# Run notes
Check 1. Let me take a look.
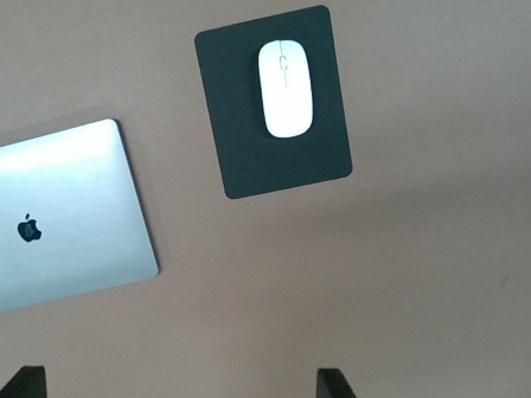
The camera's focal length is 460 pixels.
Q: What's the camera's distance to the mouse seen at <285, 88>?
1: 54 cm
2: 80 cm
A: 1
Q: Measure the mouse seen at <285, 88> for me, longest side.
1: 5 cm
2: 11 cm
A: 2
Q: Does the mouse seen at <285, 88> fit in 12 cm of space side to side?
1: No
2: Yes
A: 2
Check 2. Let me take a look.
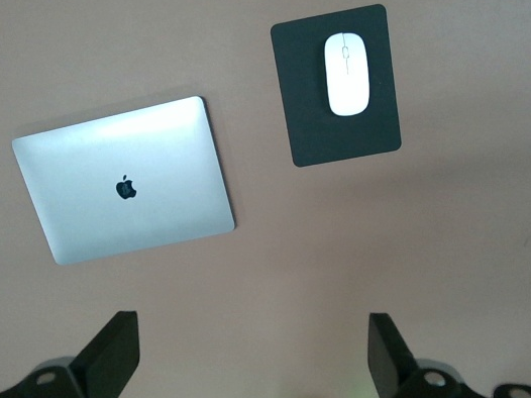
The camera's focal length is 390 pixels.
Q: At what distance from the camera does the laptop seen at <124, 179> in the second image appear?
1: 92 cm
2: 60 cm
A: 2
